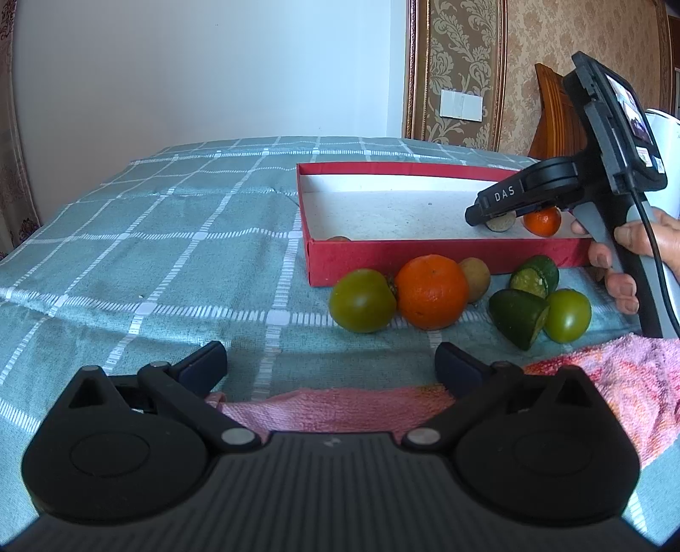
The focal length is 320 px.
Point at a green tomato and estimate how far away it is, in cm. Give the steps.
Location: (362, 299)
Edge pixels: (332, 318), (390, 288)
Size in pixels = √((390 - 332)² + (318 - 288)²) = 65 px
Physical size ≈ 3.4 cm
Depth = focal length · physical size / size in pixels = 320 · 3.4 / 65 = 16.7 cm
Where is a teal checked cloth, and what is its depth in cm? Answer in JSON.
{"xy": [149, 255], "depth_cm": 23.6}
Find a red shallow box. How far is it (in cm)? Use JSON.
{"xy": [375, 256], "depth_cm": 19.3}
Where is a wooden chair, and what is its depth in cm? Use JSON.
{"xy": [553, 115], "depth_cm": 88.4}
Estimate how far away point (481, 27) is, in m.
0.722
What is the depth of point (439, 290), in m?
0.160
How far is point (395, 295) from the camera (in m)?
0.170
